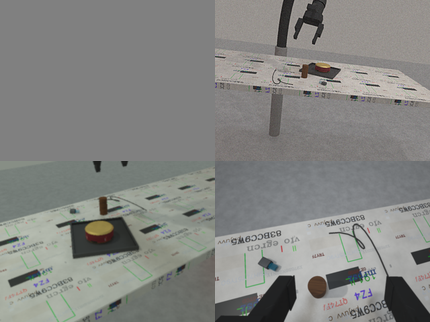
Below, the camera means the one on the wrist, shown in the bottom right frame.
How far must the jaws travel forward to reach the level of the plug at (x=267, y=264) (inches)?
6.0 in

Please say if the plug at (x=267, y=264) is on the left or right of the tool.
left

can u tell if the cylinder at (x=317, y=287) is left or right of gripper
left

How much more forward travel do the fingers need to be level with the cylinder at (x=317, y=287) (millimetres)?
91 mm

